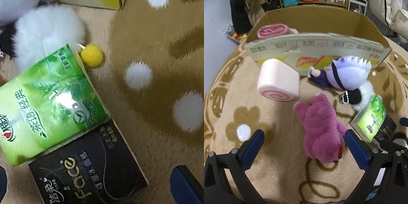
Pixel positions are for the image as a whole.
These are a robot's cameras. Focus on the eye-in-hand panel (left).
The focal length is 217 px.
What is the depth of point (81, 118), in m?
0.126
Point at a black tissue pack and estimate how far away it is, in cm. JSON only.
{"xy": [89, 183], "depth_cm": 12.2}
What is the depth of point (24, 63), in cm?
13.8
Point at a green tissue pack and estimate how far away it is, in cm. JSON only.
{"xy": [47, 106], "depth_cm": 12.7}
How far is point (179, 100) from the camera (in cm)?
14.1
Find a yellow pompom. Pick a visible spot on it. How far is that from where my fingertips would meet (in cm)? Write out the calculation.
Where the fingertips would meet: pixel (90, 167), depth ≈ 12.9 cm
Yellow pompom: pixel (92, 55), depth ≈ 14.7 cm
Ahead = object depth - fingertip depth = 14.7 - 12.9 = 1.8 cm
Right of the fingertips ≈ 0.1 cm
Down from the fingertips ≈ -7.3 cm
Total distance = √(ahead² + right² + down²) = √(1.8² + 0.1² + (-7.3)²) = 7.5 cm
